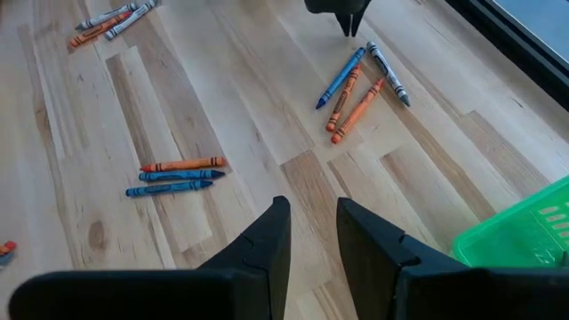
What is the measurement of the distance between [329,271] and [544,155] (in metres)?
0.231

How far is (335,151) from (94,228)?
0.262 metres

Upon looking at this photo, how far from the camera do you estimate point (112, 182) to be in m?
0.313

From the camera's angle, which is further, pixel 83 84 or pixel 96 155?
pixel 83 84

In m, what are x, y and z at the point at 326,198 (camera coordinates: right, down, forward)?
(0.036, 0.037, 0.280)

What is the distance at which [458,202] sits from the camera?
264 millimetres

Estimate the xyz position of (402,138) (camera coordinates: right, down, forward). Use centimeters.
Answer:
(11.4, -2.3, 29.3)

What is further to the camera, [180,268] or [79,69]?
[79,69]

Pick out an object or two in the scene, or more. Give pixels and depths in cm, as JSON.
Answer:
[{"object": "green basket", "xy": [524, 233], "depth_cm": 24.8}]

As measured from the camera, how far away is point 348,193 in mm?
279

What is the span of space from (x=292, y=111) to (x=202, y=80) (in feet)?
0.394

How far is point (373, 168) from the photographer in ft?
0.936

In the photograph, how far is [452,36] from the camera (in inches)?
12.94

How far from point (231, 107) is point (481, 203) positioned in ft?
0.886

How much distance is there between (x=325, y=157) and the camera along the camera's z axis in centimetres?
29.5

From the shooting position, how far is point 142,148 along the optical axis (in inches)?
12.74

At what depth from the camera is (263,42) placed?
0.357m

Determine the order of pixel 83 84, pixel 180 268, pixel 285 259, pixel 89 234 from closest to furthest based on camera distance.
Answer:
pixel 285 259 < pixel 180 268 < pixel 89 234 < pixel 83 84
